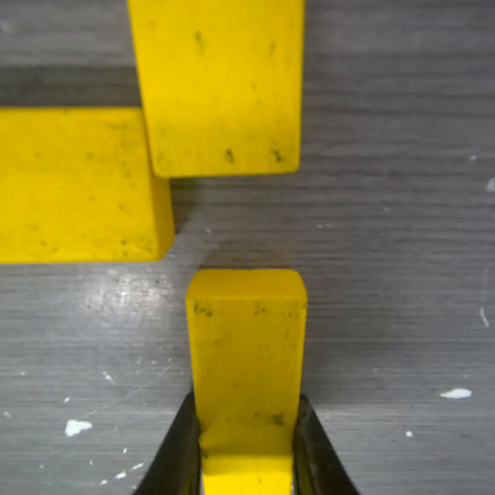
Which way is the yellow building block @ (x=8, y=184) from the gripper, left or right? The yellow building block @ (x=8, y=184) lies to the gripper's left.
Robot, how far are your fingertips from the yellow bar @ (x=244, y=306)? From the fingertips, the distance to the yellow bar @ (x=244, y=306) comes to 0.048m.
